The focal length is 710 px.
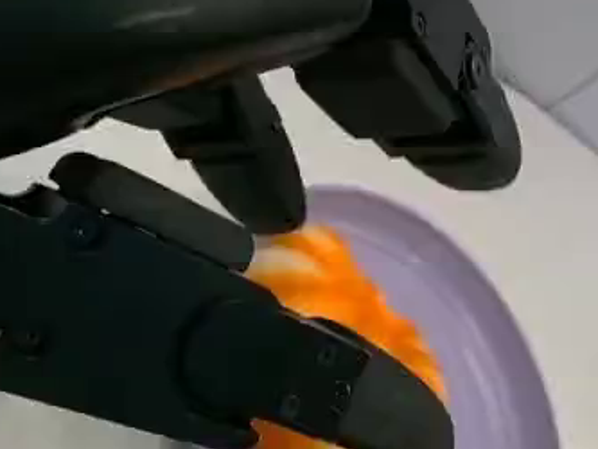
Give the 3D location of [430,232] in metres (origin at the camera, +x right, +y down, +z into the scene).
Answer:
(0.072, 0.004, 0.384)

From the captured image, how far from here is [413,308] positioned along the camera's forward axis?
0.36 metres

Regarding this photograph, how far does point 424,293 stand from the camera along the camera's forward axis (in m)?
0.37

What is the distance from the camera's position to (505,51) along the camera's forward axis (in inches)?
21.38

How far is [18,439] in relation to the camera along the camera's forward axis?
9.11 inches

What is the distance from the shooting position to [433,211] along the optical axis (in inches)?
16.55

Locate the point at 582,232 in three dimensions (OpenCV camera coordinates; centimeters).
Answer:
(21.7, 0.6, 52.3)

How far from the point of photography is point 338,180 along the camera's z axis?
382 millimetres

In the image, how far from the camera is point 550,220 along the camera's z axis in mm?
501

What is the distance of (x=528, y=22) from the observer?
0.52m

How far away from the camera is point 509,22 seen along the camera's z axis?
1.712 ft
